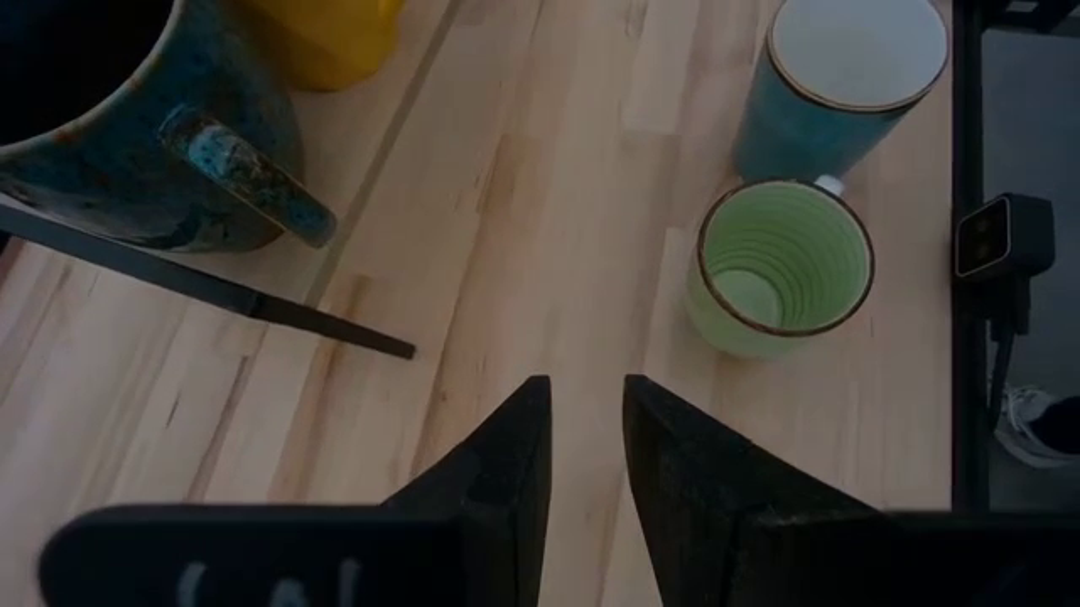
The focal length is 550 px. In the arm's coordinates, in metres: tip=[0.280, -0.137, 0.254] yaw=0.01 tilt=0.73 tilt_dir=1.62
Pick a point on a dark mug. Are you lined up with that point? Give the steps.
Dark mug: pixel (152, 134)
Where the gripper would land, going straight down: (575, 489)
Error right in the image ≈ -0.124 m
Error up in the image ≈ 0.083 m
Image right, in the arm's axes = (cos(yaw), sin(yaw)) = (cos(0.01), sin(0.01)) = (1.000, 0.010)
Image up, in the arm's axes = (-sin(yaw), cos(yaw)) = (-0.010, 1.000)
Move = error right × image right + error up × image up = -0.124 × (1.000, 0.010) + 0.083 × (-0.010, 1.000) = (-0.125, 0.082) m
Target = tip + move = (0.280, -0.137) + (-0.125, 0.082) = (0.155, -0.055) m
Distance to move = √((-0.125)² + 0.082²) = 0.149 m
Lined up (within 0.02 m)? 0.149 ≥ 0.02, so no
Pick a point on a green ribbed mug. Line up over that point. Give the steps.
Green ribbed mug: pixel (782, 268)
Where the gripper would land, going straight down: (575, 489)
Error right in the image ≈ 0.132 m
Error up in the image ≈ 0.128 m
Image right, in the arm's axes = (cos(yaw), sin(yaw)) = (cos(0.01), sin(0.01)) = (1.000, 0.010)
Image up, in the arm's axes = (-sin(yaw), cos(yaw)) = (-0.010, 1.000)
Move = error right × image right + error up × image up = 0.132 × (1.000, 0.010) + 0.128 × (-0.010, 1.000) = (0.131, 0.129) m
Target = tip + move = (0.280, -0.137) + (0.131, 0.129) = (0.411, -0.008) m
Distance to move = √(0.131² + 0.129²) = 0.184 m
Lined up before moving (within 0.02 m)? 0.184 ≥ 0.02, so no
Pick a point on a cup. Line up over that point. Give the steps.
Cup: pixel (853, 58)
Where the gripper would land, going straight down: (575, 489)
Error right in the image ≈ 0.155 m
Error up in the image ≈ 0.214 m
Image right, in the arm's axes = (cos(yaw), sin(yaw)) = (cos(0.01), sin(0.01)) = (1.000, 0.010)
Image up, in the arm's axes = (-sin(yaw), cos(yaw)) = (-0.010, 1.000)
Move = error right × image right + error up × image up = 0.155 × (1.000, 0.010) + 0.214 × (-0.010, 1.000) = (0.153, 0.216) m
Target = tip + move = (0.280, -0.137) + (0.153, 0.216) = (0.433, 0.079) m
Distance to move = √(0.153² + 0.216²) = 0.265 m
Lined up before moving (within 0.02 m)? 0.265 ≥ 0.02, so no
